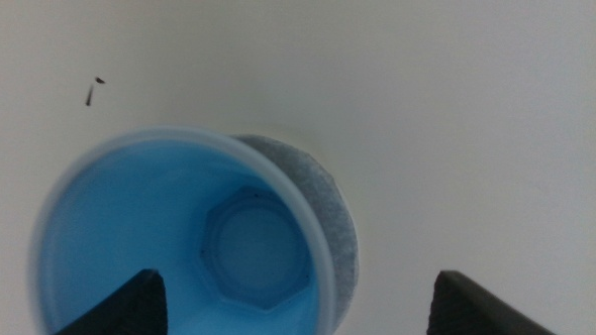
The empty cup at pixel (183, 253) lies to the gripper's left.
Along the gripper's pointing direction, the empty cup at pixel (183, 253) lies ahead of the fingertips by 5.1cm.
